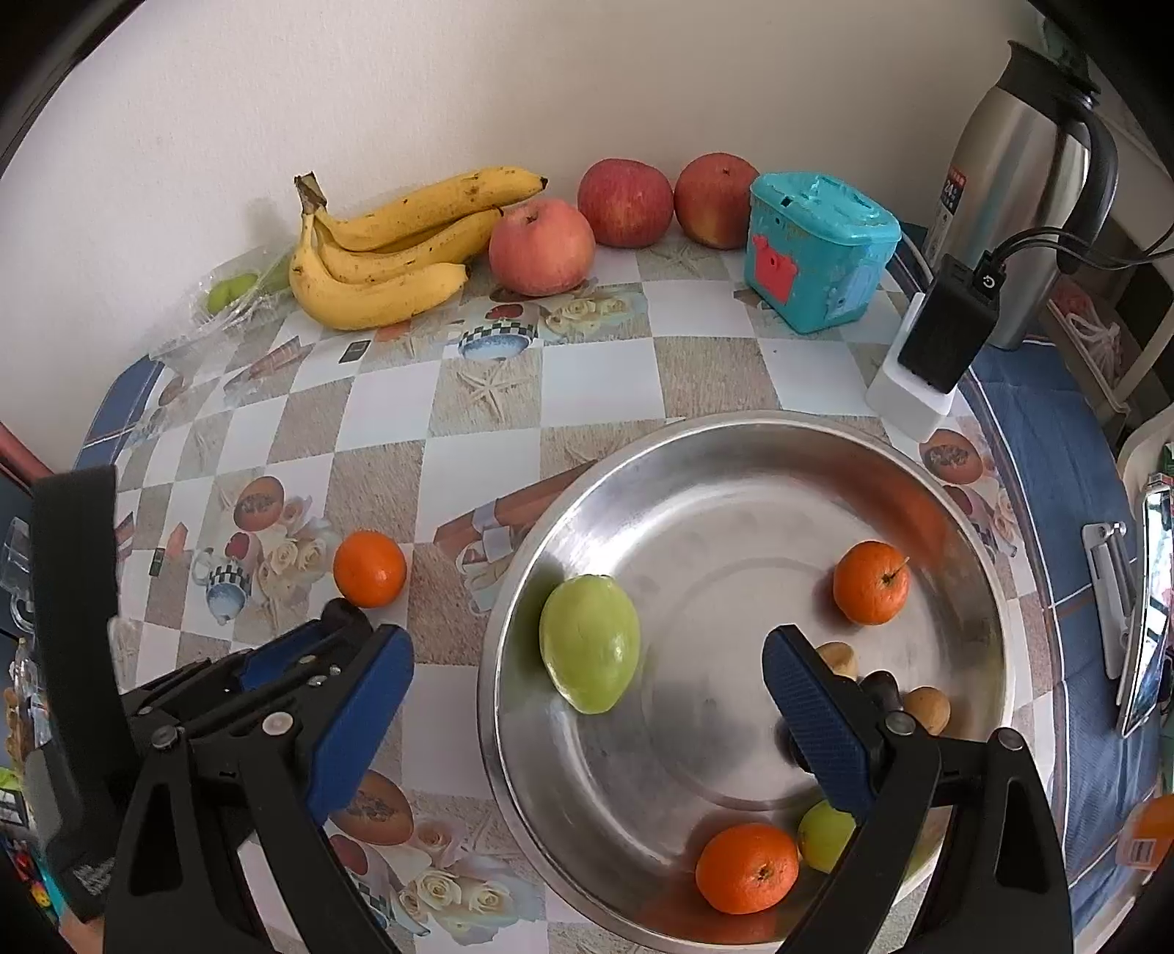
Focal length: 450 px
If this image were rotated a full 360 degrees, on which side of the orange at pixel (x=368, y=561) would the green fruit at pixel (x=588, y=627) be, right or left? right
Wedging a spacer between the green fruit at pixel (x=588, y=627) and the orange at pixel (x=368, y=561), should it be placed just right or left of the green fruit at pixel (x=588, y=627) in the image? left
